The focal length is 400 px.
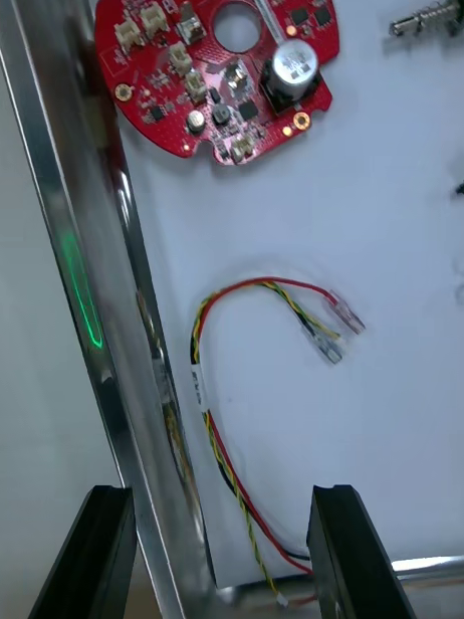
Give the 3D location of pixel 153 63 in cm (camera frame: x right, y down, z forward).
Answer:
(-2.9, -9.1, 14.5)

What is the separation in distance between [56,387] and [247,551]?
12.7 centimetres

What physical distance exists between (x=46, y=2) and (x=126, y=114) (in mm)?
48

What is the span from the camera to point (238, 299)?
175 millimetres

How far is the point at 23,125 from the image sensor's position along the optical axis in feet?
0.442

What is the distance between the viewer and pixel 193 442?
19.1 centimetres

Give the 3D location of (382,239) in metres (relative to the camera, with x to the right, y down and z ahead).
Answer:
(0.063, -0.029, 0.166)

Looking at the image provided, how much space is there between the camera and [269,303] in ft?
0.572

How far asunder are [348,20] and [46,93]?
0.116m

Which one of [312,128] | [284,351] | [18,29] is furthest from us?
[284,351]

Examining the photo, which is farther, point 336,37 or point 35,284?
point 35,284

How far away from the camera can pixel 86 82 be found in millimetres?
150

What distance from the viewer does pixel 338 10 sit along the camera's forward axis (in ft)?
0.489

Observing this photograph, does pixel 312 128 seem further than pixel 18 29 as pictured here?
Yes

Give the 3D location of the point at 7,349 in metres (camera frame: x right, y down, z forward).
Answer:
(-0.108, 0.019, 0.188)

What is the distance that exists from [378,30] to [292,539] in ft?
0.752

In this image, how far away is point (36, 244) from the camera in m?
0.176

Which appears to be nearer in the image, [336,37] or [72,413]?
[336,37]

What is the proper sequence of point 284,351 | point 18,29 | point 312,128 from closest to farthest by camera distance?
point 18,29 < point 312,128 < point 284,351

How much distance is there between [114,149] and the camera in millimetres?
161

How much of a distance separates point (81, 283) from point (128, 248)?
0.087 feet

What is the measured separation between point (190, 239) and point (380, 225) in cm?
8.0

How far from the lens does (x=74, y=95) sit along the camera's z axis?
146mm
